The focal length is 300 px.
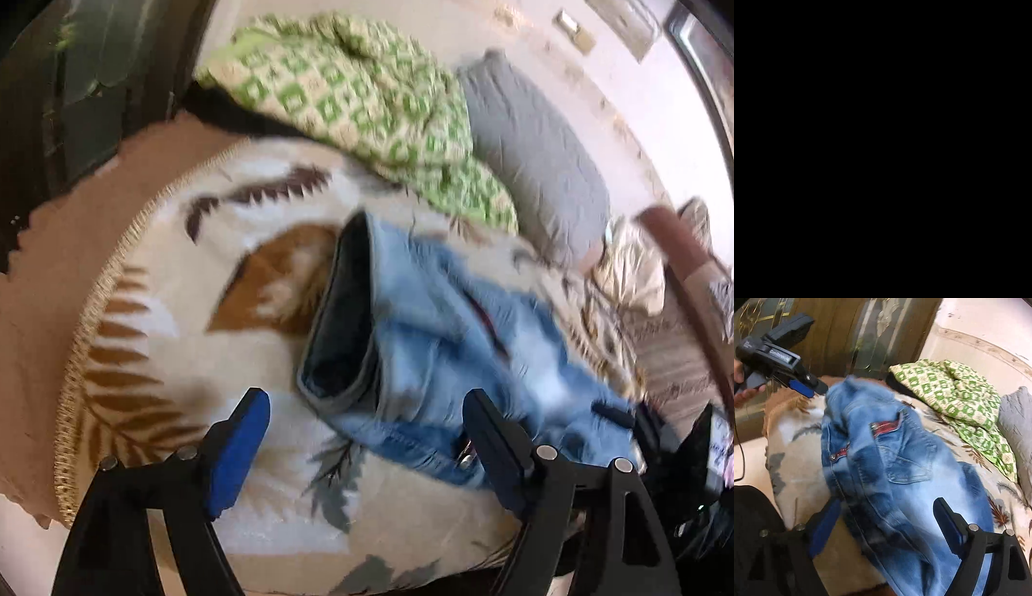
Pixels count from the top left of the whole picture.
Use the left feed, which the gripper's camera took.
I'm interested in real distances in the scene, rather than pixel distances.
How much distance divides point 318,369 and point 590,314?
76.0 centimetres

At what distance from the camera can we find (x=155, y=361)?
145mm

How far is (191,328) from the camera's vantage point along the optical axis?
16.9 cm

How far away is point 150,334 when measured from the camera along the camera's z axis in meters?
0.152

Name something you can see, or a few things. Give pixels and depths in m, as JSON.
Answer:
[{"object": "jeans", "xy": [442, 328], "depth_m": 0.150}]

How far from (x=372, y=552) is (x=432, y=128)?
543mm

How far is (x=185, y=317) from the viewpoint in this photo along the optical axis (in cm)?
17.1

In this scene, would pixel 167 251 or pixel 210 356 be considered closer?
pixel 210 356

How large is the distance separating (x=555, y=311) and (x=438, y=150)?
37.4 centimetres

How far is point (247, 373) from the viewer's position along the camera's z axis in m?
0.172

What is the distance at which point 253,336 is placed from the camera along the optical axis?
0.188m

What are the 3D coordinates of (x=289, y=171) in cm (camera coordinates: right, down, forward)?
(-9.8, -16.3, 34.6)

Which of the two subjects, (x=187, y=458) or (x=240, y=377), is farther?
(x=240, y=377)

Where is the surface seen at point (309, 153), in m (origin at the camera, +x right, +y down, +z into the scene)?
(-0.084, -0.212, 0.392)

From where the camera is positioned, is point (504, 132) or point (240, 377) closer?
point (240, 377)

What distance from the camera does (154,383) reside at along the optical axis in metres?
0.138

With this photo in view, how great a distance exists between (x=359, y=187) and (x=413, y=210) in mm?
87

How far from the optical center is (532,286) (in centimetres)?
50.7
